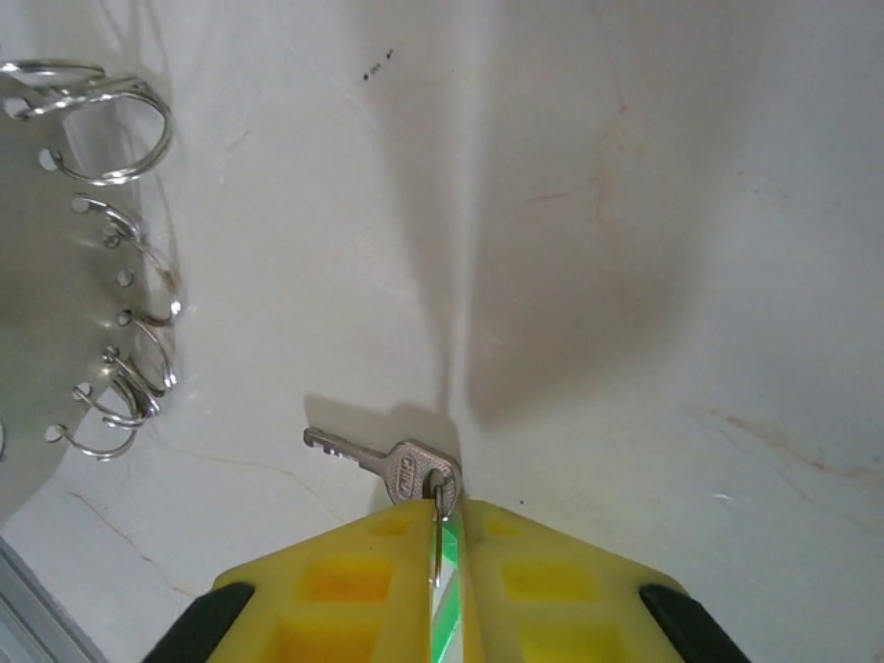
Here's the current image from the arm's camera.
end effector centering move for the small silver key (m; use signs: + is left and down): 0.008, -0.002
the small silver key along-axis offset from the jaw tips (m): 0.012
